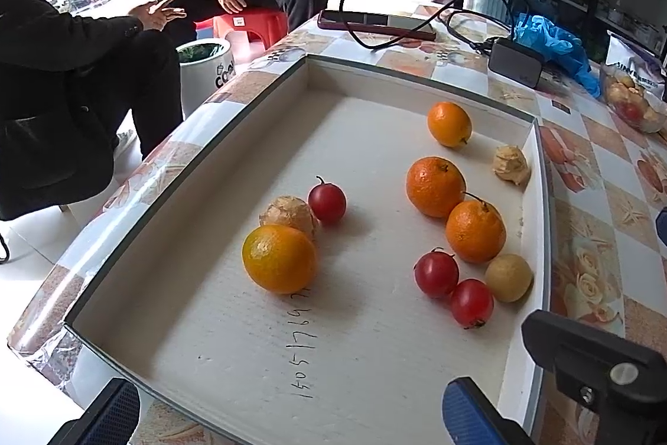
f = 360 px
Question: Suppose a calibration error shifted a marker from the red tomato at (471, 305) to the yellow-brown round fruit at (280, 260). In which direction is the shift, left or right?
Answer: Left

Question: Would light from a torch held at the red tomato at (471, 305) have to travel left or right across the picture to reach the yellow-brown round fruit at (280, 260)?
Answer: Left

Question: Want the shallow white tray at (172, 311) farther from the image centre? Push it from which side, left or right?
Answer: Right

